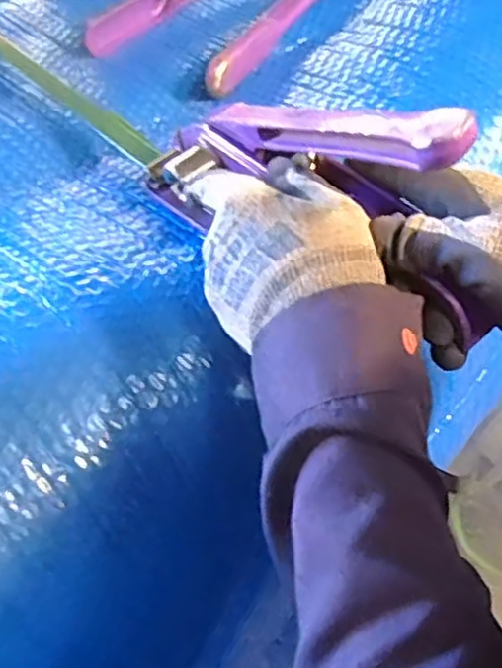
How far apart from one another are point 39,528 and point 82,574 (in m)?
0.040

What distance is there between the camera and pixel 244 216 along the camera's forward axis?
12.94 inches

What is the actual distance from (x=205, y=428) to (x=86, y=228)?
16.4 centimetres

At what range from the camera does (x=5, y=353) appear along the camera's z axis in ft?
1.248

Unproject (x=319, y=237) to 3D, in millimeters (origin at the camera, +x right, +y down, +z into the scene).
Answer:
(34, -45, 315)

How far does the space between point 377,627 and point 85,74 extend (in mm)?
518

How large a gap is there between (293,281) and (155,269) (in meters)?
0.136

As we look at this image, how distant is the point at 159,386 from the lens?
0.382m

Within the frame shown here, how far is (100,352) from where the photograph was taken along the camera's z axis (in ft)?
1.257

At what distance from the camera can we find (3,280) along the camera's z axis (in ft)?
1.394

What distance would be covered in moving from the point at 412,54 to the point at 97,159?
0.267 metres

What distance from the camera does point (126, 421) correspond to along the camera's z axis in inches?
14.70

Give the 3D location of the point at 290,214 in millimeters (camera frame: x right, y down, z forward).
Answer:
(20, -56, 321)

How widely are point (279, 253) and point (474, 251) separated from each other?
3.54 inches

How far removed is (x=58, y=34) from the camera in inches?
26.07

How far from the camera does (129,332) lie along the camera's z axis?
0.392 m

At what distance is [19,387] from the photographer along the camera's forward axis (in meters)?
0.368

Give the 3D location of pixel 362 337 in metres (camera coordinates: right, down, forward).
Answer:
(0.049, 0.002, 0.285)
